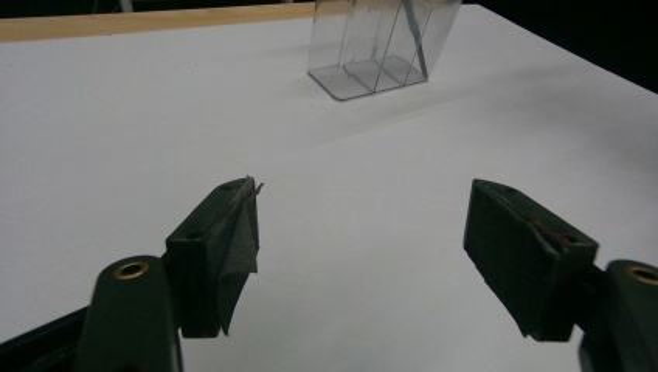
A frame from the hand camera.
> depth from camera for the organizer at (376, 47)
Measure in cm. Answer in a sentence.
Relative to the camera, the organizer at (376, 47) sits at a depth of 28.7 centimetres.
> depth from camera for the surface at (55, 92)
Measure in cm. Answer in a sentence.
Relative to the camera, the surface at (55, 92) sits at a depth of 25.5 centimetres.
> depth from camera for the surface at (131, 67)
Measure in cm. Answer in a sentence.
Relative to the camera, the surface at (131, 67) sits at a depth of 29.5 centimetres.
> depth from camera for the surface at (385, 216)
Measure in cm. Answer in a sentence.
Relative to the camera, the surface at (385, 216) sits at a depth of 22.8 centimetres.
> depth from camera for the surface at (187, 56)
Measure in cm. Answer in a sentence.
Relative to the camera, the surface at (187, 56) sits at a depth of 32.3 centimetres.
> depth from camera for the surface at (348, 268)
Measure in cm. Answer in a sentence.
Relative to the camera, the surface at (348, 268) sits at a depth of 19.6 centimetres.
